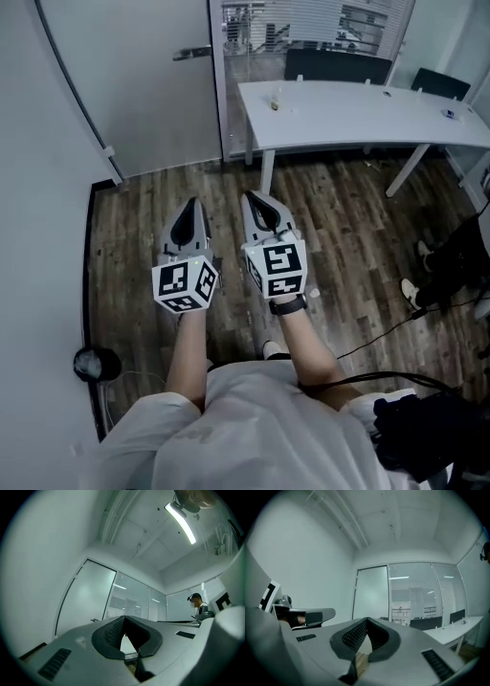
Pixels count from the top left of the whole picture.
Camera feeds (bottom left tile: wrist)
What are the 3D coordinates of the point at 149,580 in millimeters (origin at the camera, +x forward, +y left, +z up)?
(2058, -977, 259)

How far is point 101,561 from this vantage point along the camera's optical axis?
1467mm

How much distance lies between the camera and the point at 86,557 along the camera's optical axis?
1.302 m

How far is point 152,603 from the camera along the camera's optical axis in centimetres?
176.4

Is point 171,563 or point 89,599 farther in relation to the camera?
point 171,563

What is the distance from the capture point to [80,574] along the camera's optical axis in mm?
1132

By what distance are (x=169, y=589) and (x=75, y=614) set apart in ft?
10.775

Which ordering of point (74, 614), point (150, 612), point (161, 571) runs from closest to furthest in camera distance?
point (74, 614), point (150, 612), point (161, 571)

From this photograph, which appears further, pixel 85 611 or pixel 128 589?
pixel 128 589

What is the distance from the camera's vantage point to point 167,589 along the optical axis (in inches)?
90.38

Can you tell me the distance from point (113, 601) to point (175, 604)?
7.685 ft

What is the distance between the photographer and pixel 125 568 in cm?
173.5

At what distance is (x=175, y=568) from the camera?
2.084 m

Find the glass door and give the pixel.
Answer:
[82,601]

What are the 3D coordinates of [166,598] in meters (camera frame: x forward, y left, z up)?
(2.211, -1.927, -0.464)

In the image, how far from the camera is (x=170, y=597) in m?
2.070

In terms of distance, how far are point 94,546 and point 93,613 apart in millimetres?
1950

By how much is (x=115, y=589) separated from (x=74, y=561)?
1273 millimetres
